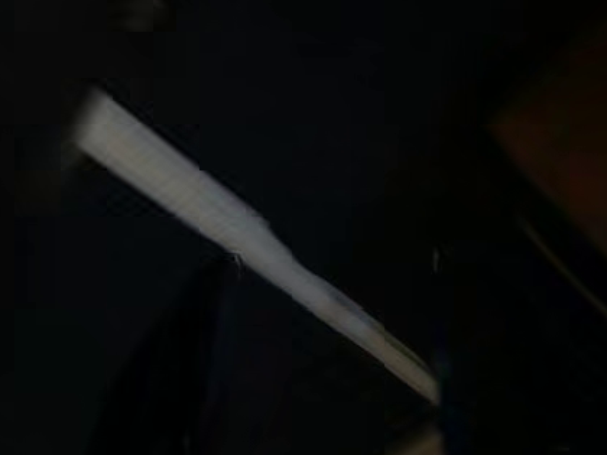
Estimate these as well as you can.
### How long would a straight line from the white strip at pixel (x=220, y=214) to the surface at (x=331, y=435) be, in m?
0.43 metres

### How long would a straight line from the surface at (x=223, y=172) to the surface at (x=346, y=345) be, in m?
0.31 metres

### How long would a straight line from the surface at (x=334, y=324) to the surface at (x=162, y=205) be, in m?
0.28 metres

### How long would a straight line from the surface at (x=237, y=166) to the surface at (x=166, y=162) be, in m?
0.07 metres

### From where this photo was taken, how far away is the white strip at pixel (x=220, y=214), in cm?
62 centimetres

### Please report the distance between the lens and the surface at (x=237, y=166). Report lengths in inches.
23 inches

